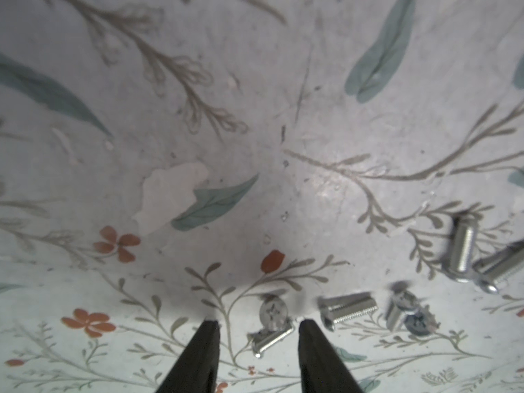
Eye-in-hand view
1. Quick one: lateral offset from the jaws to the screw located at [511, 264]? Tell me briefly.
Approximately 101 millimetres right.
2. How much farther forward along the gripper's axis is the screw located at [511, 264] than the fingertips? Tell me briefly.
I'd say 11 millimetres.
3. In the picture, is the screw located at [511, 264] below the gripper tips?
No.
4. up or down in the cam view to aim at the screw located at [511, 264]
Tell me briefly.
It's up.
